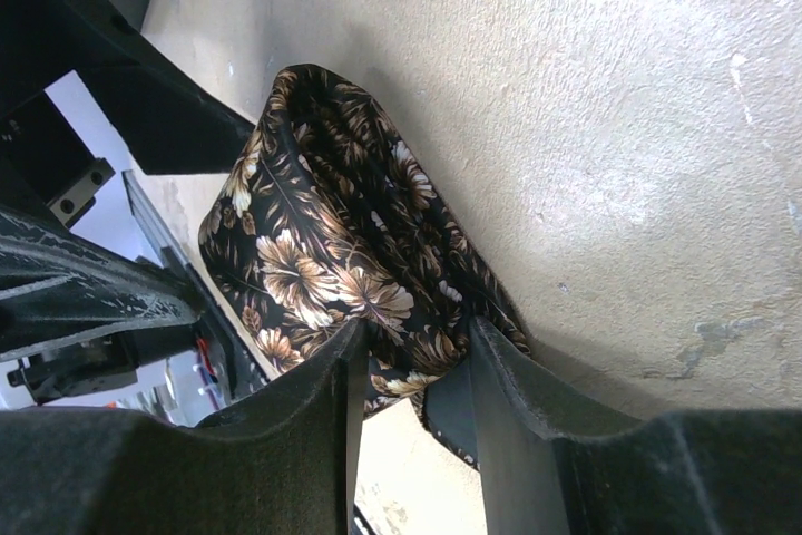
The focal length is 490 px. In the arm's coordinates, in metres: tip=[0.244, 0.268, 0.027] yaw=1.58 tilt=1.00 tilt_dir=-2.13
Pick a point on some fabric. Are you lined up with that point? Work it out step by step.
Fabric: pixel (333, 242)
Where the gripper would land, going straight down: (460, 308)
Error right in the image ≈ -0.010 m
Error up in the image ≈ 0.029 m
Image right, in the arm's axes = (cos(yaw), sin(yaw)) = (cos(1.58), sin(1.58)) = (-0.009, 1.000)
Image up, in the arm's axes = (-sin(yaw), cos(yaw)) = (-1.000, -0.009)
Move = error right · image right + error up · image up = -0.010 · (-0.009, 1.000) + 0.029 · (-1.000, -0.009) = (-0.029, -0.010) m
Target = tip + move = (0.244, 0.268) + (-0.029, -0.010) = (0.215, 0.258) m
Distance to move = √((-0.029)² + (-0.010)²) = 0.031 m
Lined up (within 0.02 m)? 0.031 ≥ 0.02, so no
